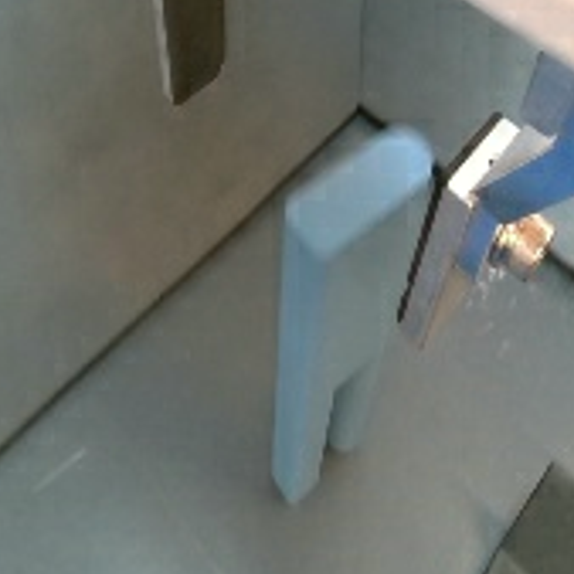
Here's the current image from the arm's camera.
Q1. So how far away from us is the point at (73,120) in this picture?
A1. 11.3 inches

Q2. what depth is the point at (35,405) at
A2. 11.1 inches

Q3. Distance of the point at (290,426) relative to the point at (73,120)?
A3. 6.9 inches

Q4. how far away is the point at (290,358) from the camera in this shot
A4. 7.9 inches

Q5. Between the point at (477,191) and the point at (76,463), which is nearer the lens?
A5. The point at (477,191)

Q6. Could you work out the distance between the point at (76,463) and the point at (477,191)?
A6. 9.7 inches

